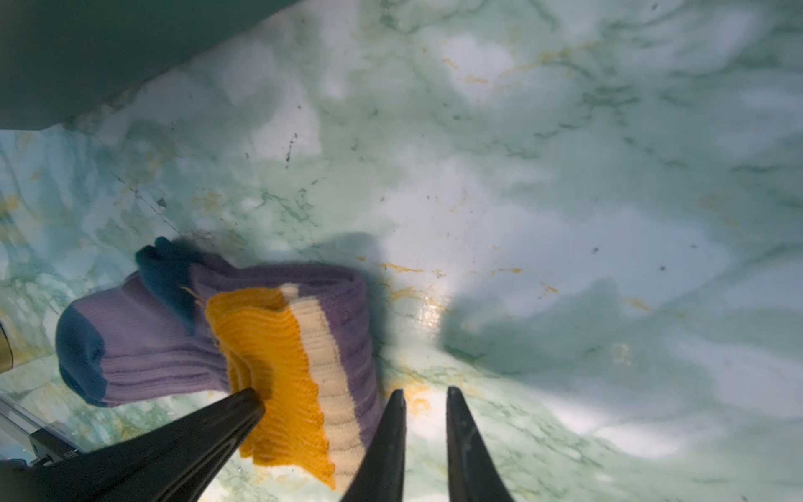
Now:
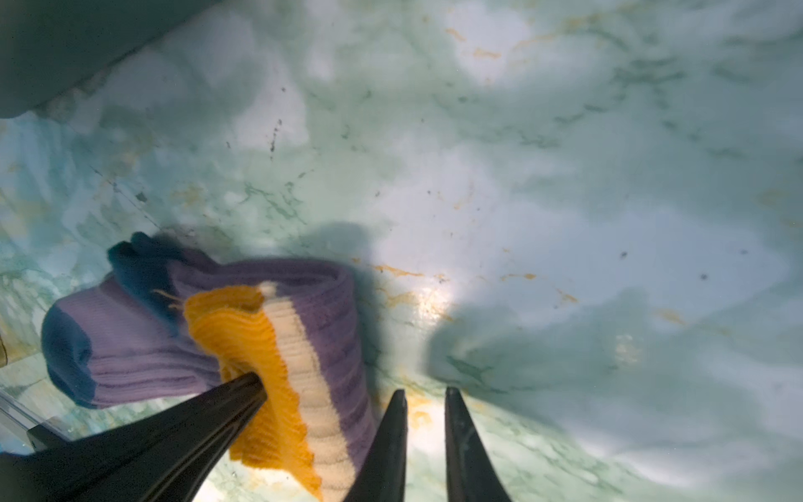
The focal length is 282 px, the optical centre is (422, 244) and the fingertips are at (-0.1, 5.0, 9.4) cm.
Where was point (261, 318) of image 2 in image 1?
[286, 315]
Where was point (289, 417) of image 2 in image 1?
[306, 409]
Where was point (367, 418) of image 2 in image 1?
[376, 406]
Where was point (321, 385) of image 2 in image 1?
[341, 375]
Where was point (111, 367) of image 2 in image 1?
[123, 366]
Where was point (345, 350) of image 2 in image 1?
[361, 343]
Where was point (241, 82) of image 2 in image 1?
[261, 100]
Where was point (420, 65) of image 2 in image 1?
[421, 88]
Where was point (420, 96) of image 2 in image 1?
[421, 114]
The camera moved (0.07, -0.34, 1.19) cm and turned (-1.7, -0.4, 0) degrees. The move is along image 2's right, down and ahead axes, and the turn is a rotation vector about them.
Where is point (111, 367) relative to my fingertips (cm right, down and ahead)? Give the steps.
Match in image 1: (123, 366)
Lens distortion: small
With the camera's turn undone = (123, 366) rotated by (1.7, 0.4, 0) degrees = (131, 355)
Disparity in x = 131 - 111 = 20 px
Pixels from centre = 131 - 422 = -291 px
Depth = (focal length * move right - pixels from centre * move ahead) / disparity = (282 * 0.07 - (-291) * 1.19) / 20 = (19.74 - (-346.29)) / 20 = 366.03 / 20 = 18.3 cm
Right of the camera ~ -20.4 cm
Down from the camera ~ 7.5 cm
Offset = (right, down, depth) - fingertips = (-20.4, 7.5, 18.3) - (-0.1, 5.0, 9.4) = (-20.3, 2.5, 8.9) cm
Between the fingers? no
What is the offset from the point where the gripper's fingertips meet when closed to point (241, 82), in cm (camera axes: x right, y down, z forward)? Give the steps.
Match in image 1: (261, 100)
Lens distortion: small
With the camera's turn undone = (261, 100) rotated by (1.7, 0.4, 0) degrees = (261, 90)
Disparity in x = 261 - 241 = 20 px
Pixels from centre = 261 - 422 = -161 px
Depth = (focal length * move right - pixels from centre * move ahead) / disparity = (282 * 0.07 - (-161) * 1.19) / 20 = (19.74 - (-191.59)) / 20 = 211.33 / 20 = 10.6 cm
Right of the camera ~ -6.9 cm
Down from the camera ~ -5.8 cm
Offset = (right, down, depth) - fingertips = (-6.9, -5.8, 10.6) - (-0.1, 5.0, 9.4) = (-6.8, -10.8, 1.2) cm
Between the fingers? no
